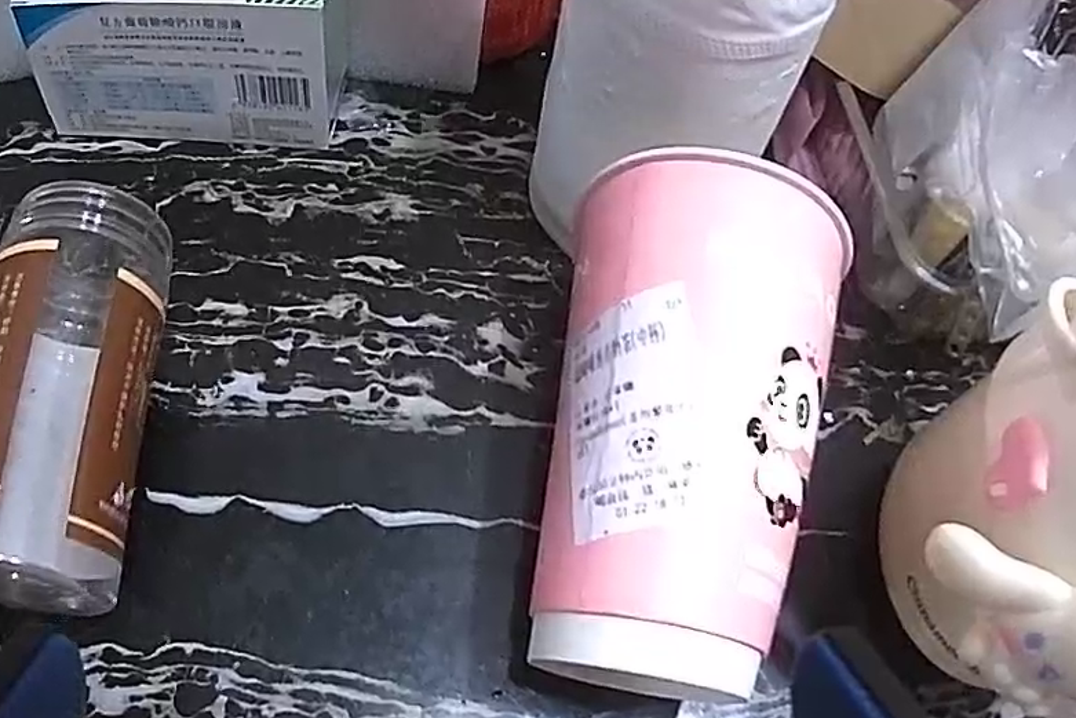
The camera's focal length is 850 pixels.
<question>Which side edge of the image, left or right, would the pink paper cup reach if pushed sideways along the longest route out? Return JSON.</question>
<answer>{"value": "left"}</answer>
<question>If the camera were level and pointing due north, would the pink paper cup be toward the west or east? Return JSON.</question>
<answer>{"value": "east"}</answer>
